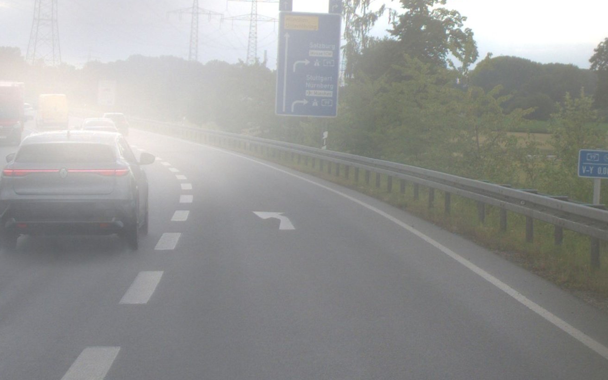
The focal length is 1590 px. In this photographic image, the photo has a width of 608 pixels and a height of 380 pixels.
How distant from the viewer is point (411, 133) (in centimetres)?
6683

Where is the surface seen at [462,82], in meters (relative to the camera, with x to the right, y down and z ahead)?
(6.57, -4.43, 65.81)

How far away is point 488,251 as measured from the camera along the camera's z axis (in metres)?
19.7

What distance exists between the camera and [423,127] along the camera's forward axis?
65210 millimetres

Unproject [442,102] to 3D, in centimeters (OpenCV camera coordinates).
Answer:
(571, -358, 6546)

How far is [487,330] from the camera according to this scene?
12145 mm

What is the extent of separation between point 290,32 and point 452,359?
6008 cm

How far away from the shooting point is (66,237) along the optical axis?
1845cm

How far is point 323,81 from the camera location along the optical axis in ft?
232

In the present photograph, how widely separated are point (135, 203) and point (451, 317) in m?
6.24

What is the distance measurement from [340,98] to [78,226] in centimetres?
5269

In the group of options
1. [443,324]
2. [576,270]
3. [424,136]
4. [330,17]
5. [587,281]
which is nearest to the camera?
[443,324]

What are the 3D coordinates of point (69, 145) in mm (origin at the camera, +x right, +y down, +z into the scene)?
(-2734, -514, 18420)

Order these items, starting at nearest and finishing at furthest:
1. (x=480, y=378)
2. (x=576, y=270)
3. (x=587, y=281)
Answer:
(x=480, y=378) < (x=587, y=281) < (x=576, y=270)

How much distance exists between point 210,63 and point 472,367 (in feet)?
198

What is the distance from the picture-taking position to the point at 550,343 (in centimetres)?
1156

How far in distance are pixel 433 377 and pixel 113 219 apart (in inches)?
353

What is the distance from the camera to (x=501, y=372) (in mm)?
10290

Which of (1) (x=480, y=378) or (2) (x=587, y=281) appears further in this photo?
(2) (x=587, y=281)

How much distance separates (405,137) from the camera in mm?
75873

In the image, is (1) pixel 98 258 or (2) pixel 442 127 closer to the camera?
(1) pixel 98 258

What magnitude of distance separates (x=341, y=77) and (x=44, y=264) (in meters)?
52.9
